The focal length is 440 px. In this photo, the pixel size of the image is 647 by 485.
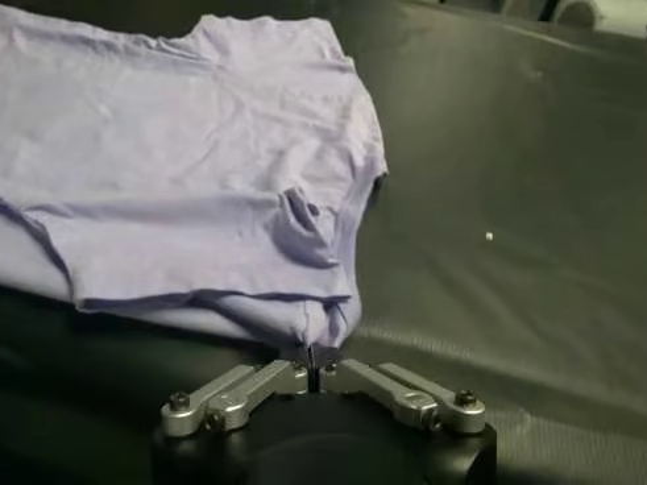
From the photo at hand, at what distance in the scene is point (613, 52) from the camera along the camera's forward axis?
0.548 m

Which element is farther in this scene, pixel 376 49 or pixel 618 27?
pixel 618 27

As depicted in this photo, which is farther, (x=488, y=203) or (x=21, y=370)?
(x=488, y=203)

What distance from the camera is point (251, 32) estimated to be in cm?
45.8

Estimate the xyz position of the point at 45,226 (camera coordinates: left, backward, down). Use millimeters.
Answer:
(171, -252, -10)

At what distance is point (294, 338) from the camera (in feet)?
0.788

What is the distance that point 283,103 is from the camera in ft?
1.160

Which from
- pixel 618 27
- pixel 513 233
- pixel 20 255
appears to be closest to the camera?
pixel 20 255

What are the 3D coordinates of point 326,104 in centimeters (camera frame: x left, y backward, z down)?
(-0.1, -35.9, -11.3)

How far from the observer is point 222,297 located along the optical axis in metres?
0.244

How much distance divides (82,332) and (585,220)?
1.190 feet

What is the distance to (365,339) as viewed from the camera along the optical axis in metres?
0.252

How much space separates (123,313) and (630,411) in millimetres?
289

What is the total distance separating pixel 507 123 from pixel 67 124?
38.0 cm

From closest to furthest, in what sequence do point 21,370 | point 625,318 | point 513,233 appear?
point 21,370, point 625,318, point 513,233

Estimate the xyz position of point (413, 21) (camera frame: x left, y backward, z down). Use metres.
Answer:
(-0.108, -0.541, -0.269)

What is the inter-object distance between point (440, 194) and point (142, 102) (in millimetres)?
247

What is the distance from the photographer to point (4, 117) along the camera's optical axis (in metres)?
0.306

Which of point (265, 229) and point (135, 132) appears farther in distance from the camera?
point (135, 132)

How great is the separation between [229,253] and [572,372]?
0.692 ft

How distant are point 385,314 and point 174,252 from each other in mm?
133

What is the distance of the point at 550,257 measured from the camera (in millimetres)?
316

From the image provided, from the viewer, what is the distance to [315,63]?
0.417 meters
